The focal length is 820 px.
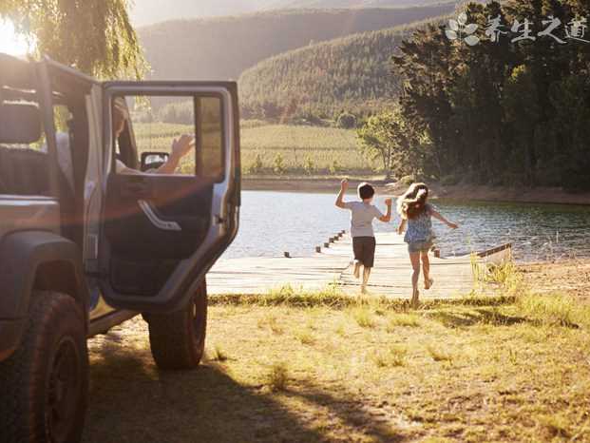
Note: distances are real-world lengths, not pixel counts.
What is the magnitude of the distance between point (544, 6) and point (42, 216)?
5852cm

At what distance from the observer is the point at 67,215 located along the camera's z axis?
15.6ft

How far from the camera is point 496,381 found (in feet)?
19.9

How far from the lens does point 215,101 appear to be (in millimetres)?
5375

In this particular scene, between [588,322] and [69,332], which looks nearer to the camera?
[69,332]

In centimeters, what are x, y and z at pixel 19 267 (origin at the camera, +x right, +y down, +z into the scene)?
(-124, 21, 373)

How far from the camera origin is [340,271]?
14.1 metres

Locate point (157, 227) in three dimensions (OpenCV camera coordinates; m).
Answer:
(-0.87, 0.04, 5.23)

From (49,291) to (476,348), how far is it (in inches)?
168

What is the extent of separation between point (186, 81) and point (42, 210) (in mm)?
1396

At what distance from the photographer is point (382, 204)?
60110 millimetres

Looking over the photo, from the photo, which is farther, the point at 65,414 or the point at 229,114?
the point at 229,114

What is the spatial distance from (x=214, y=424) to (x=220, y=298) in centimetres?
528

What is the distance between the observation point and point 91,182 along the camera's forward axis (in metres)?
5.08

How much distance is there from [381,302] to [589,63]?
52.3 metres

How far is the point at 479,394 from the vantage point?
18.9 ft

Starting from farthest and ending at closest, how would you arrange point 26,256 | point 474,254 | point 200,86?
point 474,254
point 200,86
point 26,256

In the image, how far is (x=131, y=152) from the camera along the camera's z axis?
21.2 feet

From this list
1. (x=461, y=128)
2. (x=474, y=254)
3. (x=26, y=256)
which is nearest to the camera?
(x=26, y=256)

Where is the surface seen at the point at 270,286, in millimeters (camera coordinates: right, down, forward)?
(-348, 916, 11597)

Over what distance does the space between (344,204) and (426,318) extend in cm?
238

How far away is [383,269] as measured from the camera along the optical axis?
14.3m

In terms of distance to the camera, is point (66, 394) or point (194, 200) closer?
point (66, 394)
